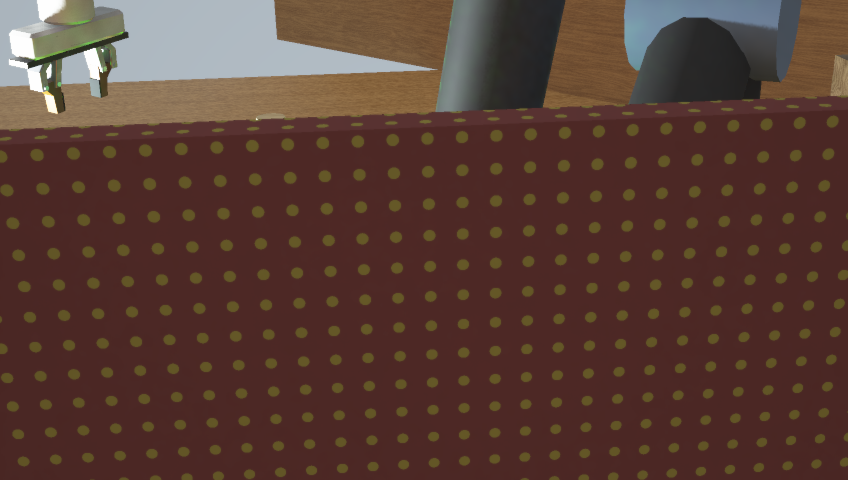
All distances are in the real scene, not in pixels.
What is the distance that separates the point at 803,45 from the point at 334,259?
401.8 centimetres

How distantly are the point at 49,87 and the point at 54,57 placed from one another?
0.029 metres

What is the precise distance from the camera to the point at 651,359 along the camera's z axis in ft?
1.316

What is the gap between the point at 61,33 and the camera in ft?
3.078

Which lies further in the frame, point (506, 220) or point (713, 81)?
point (713, 81)

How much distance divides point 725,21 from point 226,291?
0.415m

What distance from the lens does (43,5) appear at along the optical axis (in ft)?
3.070

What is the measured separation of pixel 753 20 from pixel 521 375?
35.5 cm

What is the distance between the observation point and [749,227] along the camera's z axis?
0.383 meters

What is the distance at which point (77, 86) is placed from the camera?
17.284 feet

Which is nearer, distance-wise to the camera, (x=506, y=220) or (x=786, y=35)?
(x=506, y=220)

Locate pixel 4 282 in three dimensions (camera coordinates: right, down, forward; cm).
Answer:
(-15.1, 1.5, 36.9)

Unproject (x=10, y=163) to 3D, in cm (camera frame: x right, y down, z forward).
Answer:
(-14.2, -2.6, 35.3)

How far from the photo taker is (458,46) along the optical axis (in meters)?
0.760

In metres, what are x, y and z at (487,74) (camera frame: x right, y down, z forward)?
(0.047, -0.121, 0.752)

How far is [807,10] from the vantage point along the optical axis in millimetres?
3965

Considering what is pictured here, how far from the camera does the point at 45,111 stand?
4.799 metres

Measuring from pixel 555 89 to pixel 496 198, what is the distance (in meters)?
4.659

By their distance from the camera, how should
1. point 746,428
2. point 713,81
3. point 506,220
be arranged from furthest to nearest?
1. point 713,81
2. point 746,428
3. point 506,220

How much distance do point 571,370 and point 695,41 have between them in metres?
0.331

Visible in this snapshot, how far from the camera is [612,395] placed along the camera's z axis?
0.406 m

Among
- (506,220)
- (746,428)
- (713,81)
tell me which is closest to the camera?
(506,220)

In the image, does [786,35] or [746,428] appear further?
[786,35]
